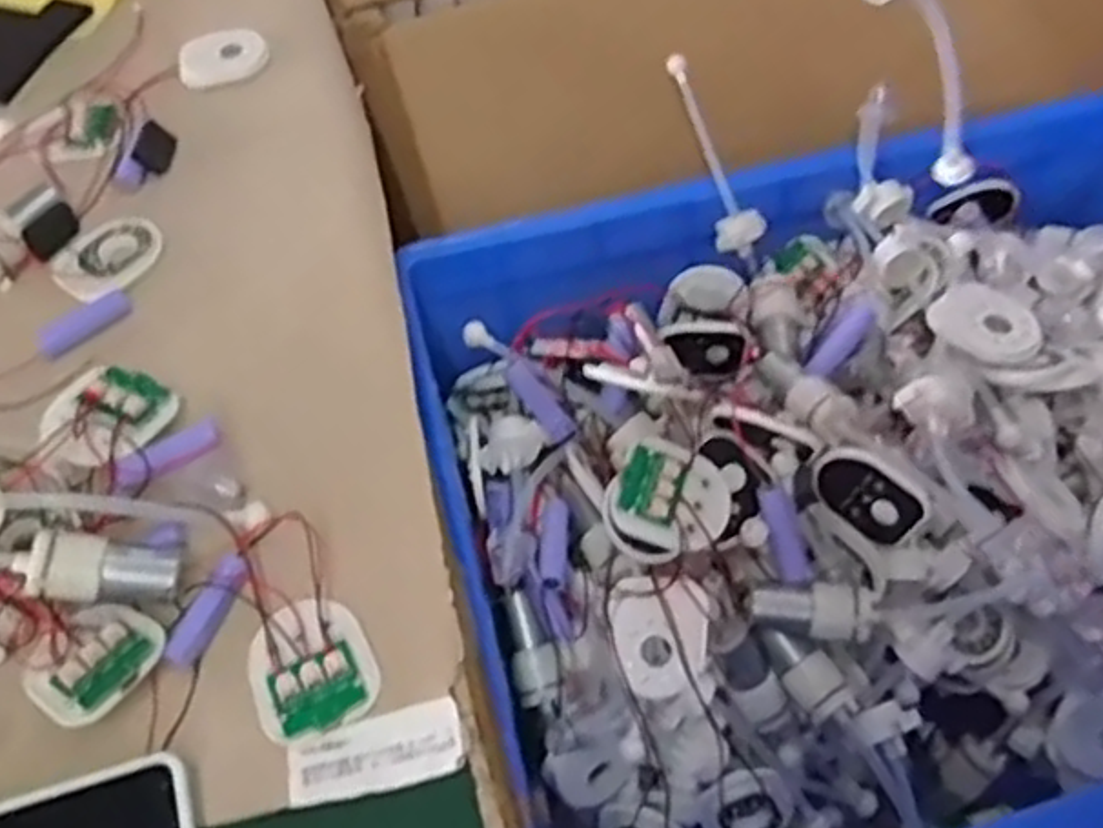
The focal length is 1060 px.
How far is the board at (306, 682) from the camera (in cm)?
44.9
